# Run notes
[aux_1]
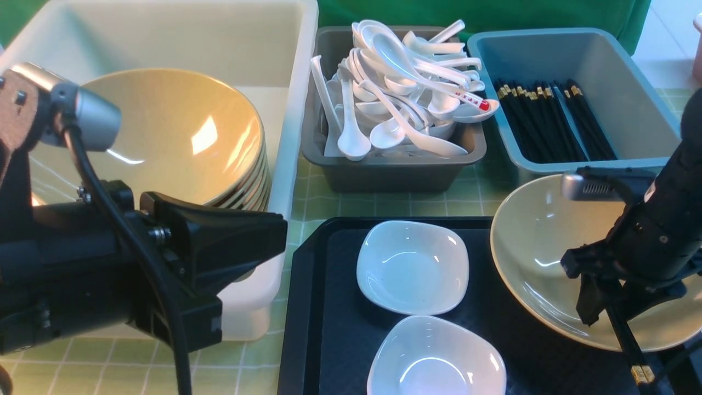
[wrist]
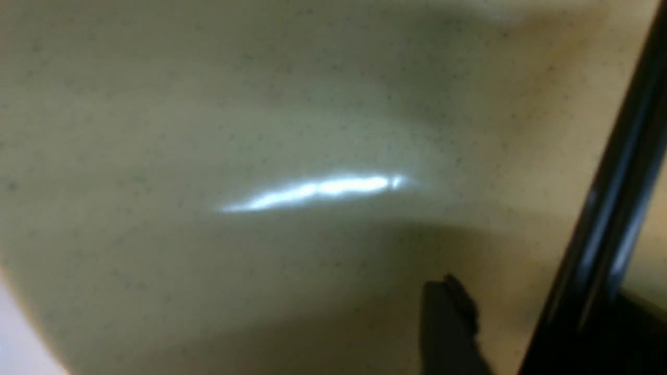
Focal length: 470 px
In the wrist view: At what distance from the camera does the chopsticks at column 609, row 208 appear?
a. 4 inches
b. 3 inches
a
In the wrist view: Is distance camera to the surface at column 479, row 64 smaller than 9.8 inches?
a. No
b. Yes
b
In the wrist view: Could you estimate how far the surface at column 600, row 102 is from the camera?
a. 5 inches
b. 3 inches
a
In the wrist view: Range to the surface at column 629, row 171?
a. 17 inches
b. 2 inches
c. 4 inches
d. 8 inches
c
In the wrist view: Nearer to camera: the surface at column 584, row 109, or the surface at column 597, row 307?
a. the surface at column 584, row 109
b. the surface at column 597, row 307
b
